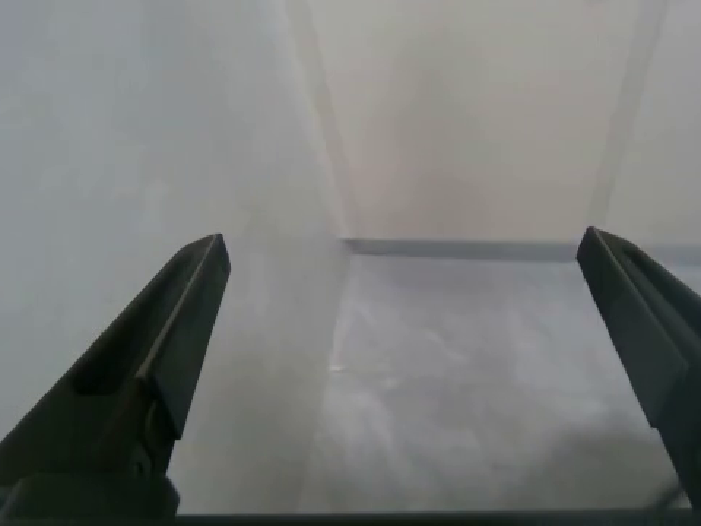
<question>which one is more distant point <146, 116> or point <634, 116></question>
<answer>point <634, 116></answer>
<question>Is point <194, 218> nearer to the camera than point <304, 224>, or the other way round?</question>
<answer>point <194, 218></answer>
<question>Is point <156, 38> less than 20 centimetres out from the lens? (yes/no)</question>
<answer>no</answer>
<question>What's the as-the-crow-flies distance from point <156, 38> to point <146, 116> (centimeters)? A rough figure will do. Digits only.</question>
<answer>6</answer>
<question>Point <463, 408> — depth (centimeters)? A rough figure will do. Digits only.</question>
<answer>73</answer>
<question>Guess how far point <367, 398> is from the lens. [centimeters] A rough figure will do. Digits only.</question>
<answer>77</answer>
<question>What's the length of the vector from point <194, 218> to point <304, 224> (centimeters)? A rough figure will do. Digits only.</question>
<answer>25</answer>
